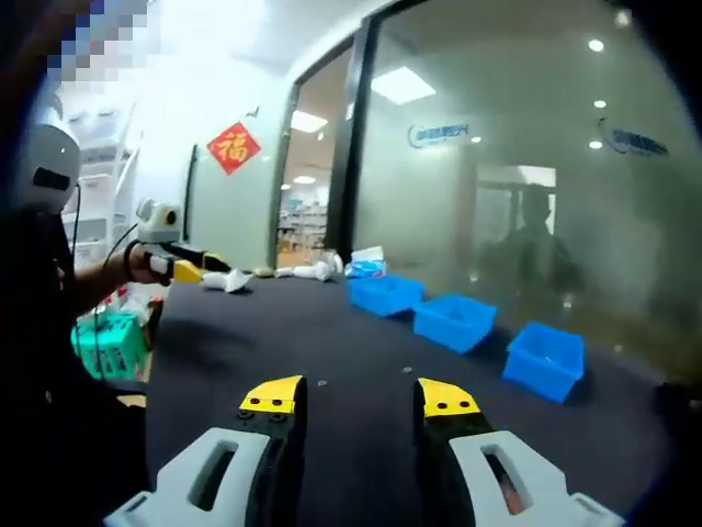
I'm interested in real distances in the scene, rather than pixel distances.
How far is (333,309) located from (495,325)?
0.374 m

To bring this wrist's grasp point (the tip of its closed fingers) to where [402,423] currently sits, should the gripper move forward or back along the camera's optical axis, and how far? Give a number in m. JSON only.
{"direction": "forward", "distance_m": 0.062}

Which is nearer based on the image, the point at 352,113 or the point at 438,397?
the point at 438,397

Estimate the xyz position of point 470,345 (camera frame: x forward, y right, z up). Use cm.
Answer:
(33.5, 17.5, -12.0)

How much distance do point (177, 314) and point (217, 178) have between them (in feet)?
4.941

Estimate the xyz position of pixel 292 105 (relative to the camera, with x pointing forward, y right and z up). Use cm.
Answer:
(155.0, -59.2, 141.1)

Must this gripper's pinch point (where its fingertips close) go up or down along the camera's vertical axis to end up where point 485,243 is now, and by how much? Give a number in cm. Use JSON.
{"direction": "up", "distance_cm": 13.2}

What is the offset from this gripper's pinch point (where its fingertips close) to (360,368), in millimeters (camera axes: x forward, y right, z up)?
(158, -13, -71)

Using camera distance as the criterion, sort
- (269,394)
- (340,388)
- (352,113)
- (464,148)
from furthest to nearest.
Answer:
(352,113), (464,148), (340,388), (269,394)

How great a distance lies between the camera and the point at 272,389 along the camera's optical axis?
8.4 cm

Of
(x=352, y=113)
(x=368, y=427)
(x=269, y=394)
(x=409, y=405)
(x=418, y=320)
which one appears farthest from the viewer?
(x=352, y=113)

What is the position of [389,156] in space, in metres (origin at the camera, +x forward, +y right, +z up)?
(0.813, 0.108, 0.442)

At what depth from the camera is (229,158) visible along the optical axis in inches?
55.11

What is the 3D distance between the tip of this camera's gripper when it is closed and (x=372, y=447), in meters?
0.100

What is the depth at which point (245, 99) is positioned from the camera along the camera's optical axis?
130.1cm

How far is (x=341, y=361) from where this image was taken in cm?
29.6

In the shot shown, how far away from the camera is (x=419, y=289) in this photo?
1.815 feet

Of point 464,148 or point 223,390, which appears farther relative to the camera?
point 464,148

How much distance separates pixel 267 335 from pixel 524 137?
0.748 metres

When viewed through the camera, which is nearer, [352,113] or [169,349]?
[169,349]

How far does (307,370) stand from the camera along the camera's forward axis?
26.6 centimetres

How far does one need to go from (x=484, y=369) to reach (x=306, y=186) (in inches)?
71.24

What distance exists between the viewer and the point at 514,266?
1.652 feet

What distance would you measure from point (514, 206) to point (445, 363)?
1.463 ft

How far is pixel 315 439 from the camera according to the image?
0.160 m

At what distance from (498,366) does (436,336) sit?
0.120 m

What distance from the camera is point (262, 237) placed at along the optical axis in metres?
1.705
